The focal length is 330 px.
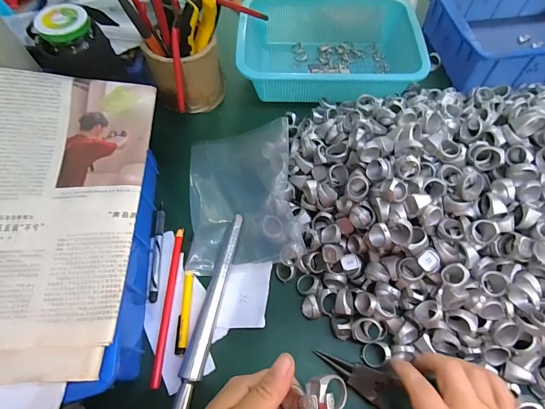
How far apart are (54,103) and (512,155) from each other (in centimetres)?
47.3

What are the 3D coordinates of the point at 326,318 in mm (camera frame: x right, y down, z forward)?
(59, 123, 346)

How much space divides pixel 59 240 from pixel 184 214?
139mm

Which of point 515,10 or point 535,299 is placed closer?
point 535,299

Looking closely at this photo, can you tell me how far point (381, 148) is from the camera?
339mm

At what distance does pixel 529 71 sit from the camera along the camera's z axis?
0.473 m

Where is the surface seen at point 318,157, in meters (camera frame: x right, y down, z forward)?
(0.056, -0.055, 0.386)

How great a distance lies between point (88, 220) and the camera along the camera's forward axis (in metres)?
0.301

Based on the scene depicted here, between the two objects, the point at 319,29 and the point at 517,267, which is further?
the point at 319,29

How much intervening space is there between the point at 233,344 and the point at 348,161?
237 mm

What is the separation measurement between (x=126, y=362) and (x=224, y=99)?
37.4 centimetres

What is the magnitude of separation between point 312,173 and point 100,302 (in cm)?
25.2

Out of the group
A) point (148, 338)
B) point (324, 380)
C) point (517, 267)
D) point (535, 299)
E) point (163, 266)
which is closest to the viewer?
point (324, 380)

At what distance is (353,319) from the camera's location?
1.086ft

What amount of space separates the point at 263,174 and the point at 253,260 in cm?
12.0

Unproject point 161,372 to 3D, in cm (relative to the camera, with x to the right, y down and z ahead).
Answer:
(-10.9, 16.6, 32.6)

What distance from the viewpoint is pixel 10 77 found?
1.108 ft

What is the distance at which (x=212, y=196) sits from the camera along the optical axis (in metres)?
0.423

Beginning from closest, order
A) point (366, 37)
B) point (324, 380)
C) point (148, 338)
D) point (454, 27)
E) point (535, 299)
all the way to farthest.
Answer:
point (324, 380), point (535, 299), point (148, 338), point (454, 27), point (366, 37)

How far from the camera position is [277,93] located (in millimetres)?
485

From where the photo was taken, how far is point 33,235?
298 millimetres

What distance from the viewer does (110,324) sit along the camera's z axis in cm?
26.0
